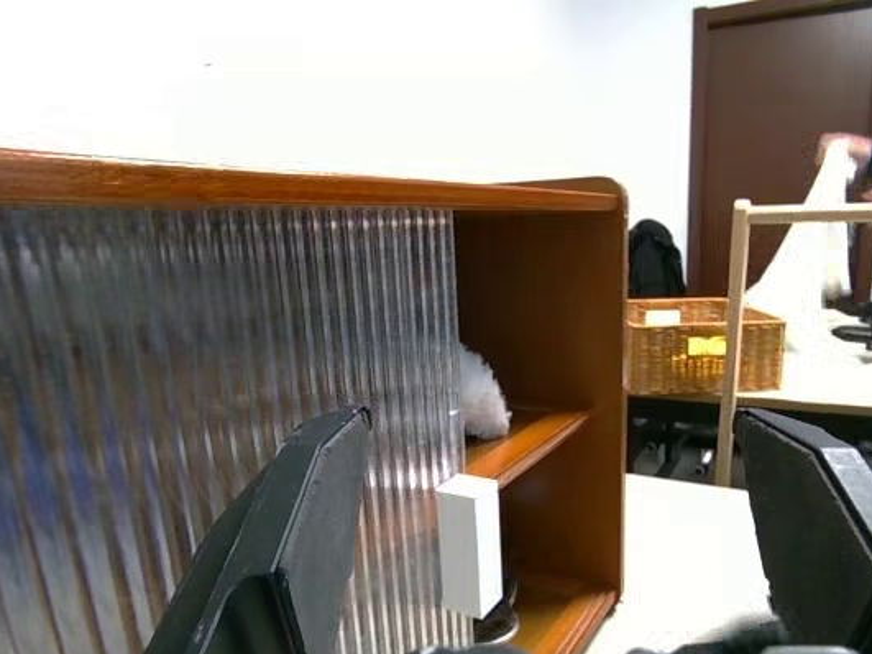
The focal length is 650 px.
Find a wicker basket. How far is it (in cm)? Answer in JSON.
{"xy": [703, 344], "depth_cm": 105.8}
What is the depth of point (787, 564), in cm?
9.3
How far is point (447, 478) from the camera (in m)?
0.343
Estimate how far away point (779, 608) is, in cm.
9.5
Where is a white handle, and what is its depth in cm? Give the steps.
Position in the image: (468, 541)
Edge pixels: (467, 475), (472, 616)
Size in pixels = √((472 - 467)² + (616 - 475)²) = 141 px
Physical size ≈ 7.4 cm
Distance from the camera = focal length × physical size / size in pixels = 650 × 7.4 / 141 = 34.1 cm
